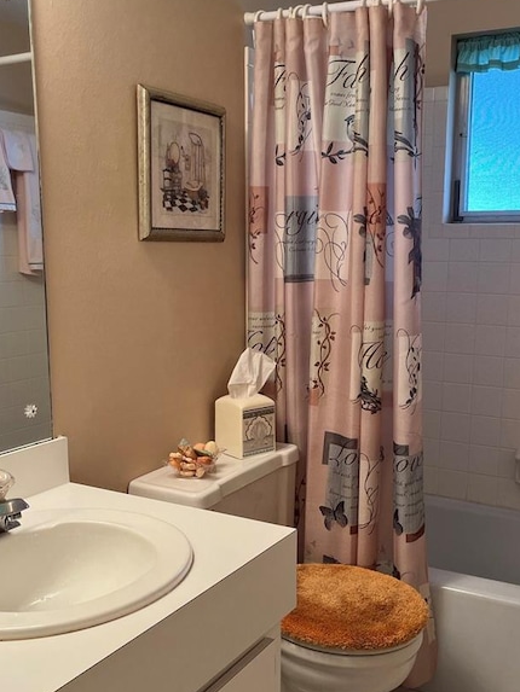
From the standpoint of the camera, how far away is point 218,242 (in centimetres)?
222

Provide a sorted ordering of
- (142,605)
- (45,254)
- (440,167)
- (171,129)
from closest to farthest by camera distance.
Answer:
(142,605), (45,254), (171,129), (440,167)

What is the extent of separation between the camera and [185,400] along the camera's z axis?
214cm

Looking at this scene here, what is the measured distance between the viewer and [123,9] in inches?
72.9

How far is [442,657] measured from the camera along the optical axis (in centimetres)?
224

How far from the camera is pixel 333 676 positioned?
5.95 ft

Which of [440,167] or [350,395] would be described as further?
[440,167]

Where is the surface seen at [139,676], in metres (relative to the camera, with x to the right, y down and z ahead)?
(-0.17, 0.47, 1.09)

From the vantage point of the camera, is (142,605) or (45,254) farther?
(45,254)

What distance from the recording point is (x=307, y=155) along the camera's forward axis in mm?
2206

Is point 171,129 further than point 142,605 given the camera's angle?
Yes

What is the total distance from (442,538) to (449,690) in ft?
2.43

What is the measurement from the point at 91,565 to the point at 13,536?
0.15 meters

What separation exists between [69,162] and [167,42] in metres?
0.48

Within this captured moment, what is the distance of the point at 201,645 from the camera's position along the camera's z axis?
122 centimetres

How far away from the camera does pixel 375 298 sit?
6.79 feet

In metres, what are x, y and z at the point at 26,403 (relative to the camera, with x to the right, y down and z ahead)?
(-0.49, 0.12, 1.66)

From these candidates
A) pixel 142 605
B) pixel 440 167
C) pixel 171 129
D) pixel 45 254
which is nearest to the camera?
pixel 142 605

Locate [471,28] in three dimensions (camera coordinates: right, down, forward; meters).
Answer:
(0.75, -1.12, 2.78)

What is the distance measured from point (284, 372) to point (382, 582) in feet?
2.17

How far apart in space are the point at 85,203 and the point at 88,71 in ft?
0.94

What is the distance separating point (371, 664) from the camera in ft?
5.87

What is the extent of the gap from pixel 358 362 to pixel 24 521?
3.21ft
